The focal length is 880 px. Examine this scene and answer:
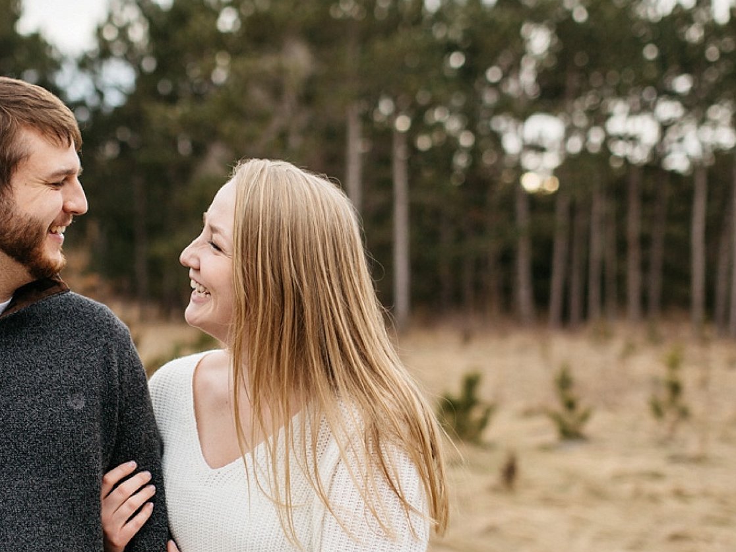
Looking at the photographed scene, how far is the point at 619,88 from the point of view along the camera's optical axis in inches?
1067

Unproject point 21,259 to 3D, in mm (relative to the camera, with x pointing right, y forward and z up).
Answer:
(-658, 1597, 33)

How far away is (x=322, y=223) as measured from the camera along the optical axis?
1717 millimetres

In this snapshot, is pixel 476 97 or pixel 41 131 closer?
pixel 41 131

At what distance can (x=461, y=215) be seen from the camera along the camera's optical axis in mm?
31133

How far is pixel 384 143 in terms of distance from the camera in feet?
90.8

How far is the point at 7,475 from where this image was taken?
1.46m

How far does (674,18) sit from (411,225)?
1009cm

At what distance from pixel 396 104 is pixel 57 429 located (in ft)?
71.4

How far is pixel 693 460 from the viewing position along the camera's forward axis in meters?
9.61

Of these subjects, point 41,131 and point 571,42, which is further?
point 571,42

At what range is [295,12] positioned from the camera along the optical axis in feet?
63.7

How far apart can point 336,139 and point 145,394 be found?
2207cm

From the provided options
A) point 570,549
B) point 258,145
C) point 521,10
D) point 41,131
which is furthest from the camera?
point 521,10

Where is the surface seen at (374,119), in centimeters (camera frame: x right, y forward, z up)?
(8, 2381, 413)

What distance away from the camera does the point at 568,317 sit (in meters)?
36.7

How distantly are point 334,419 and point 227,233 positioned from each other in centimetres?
43

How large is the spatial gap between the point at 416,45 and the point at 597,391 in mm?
10054

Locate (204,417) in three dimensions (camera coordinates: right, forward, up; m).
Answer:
(-0.35, 1.81, -0.30)

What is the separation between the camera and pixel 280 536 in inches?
63.7

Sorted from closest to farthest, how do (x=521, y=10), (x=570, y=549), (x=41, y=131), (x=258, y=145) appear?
(x=41, y=131), (x=570, y=549), (x=258, y=145), (x=521, y=10)

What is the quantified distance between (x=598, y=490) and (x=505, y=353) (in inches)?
434

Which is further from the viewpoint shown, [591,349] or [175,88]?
[175,88]
